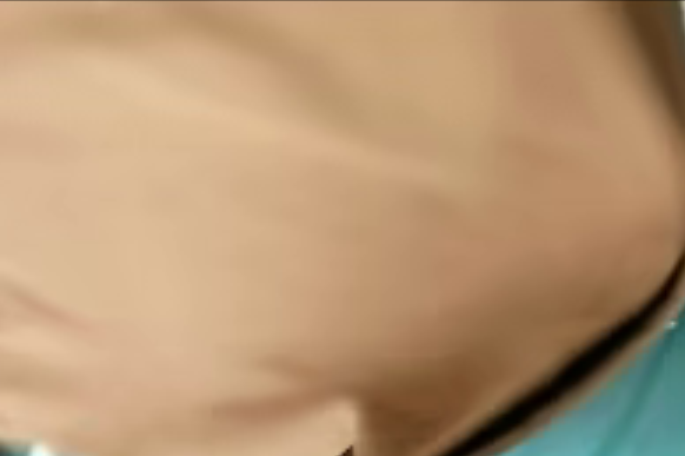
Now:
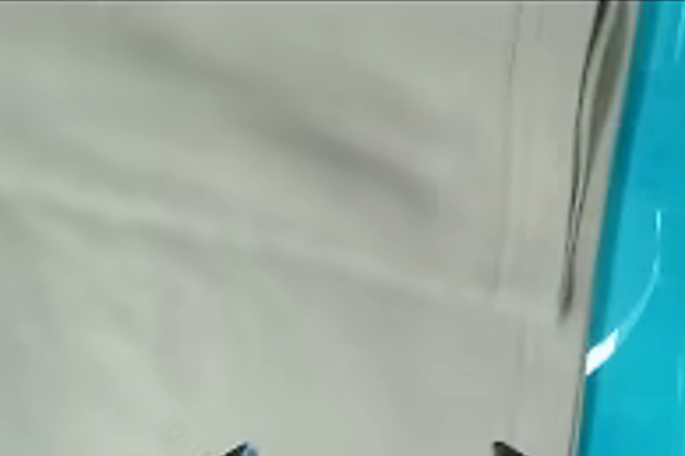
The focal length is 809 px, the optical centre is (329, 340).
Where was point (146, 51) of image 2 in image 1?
out of view
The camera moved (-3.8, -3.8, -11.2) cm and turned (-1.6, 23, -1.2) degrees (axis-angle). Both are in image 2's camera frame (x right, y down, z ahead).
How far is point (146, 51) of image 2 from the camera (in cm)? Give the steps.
Match in image 1: out of view, so can't triangulate
Depth ≈ 27.4 cm
